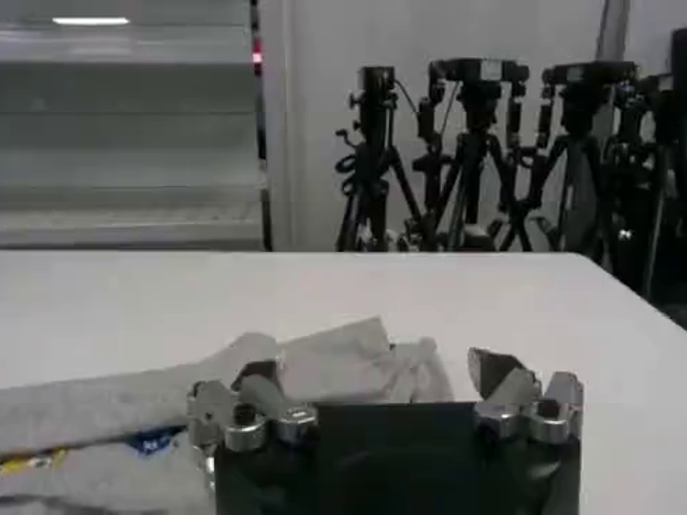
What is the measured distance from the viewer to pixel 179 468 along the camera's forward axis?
282 mm

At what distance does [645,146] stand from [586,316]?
1.022 m

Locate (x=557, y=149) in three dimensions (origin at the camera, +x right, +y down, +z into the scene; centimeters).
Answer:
(57.4, -29.0, 121.2)

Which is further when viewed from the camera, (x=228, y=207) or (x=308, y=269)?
(x=228, y=207)

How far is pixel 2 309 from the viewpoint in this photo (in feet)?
1.666

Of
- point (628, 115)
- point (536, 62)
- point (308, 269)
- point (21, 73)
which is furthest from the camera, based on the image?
point (536, 62)

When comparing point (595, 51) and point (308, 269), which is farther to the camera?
point (595, 51)

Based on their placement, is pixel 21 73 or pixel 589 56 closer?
pixel 21 73

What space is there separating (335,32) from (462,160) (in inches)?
24.83

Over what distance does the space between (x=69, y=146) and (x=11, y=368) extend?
113.9 centimetres

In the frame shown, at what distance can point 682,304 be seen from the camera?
4.285 feet

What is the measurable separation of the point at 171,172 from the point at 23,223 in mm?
407

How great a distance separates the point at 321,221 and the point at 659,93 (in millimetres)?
1045

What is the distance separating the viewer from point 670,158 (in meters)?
1.179

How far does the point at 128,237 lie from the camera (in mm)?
1042

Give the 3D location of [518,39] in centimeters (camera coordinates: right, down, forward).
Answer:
(58.4, -72.5, 152.0)

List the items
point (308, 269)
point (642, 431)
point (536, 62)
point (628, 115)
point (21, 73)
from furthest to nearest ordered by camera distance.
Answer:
point (536, 62) → point (21, 73) → point (628, 115) → point (308, 269) → point (642, 431)

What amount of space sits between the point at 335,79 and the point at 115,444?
4.497ft

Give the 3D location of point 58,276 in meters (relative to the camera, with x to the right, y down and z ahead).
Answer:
(-0.352, 0.024, 0.589)

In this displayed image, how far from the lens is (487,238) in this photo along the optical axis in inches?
49.52

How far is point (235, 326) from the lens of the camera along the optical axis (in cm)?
46.1

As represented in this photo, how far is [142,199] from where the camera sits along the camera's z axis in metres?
1.287

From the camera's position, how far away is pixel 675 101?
116.0cm
